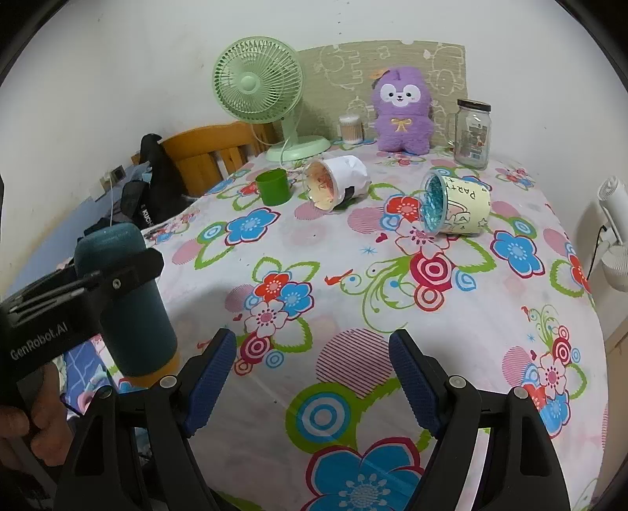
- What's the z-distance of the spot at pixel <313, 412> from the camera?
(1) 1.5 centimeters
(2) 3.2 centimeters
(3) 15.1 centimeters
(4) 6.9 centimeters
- 3
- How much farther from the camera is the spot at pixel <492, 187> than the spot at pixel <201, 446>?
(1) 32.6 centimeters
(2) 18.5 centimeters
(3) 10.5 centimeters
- 2
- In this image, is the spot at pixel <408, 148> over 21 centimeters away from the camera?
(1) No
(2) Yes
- 2
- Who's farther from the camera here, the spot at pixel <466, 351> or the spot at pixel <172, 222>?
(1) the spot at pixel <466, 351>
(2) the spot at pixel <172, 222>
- 2
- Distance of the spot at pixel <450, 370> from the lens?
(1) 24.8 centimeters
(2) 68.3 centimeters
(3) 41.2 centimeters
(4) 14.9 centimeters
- 4
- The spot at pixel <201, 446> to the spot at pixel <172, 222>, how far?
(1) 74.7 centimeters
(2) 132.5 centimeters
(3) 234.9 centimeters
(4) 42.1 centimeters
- 4
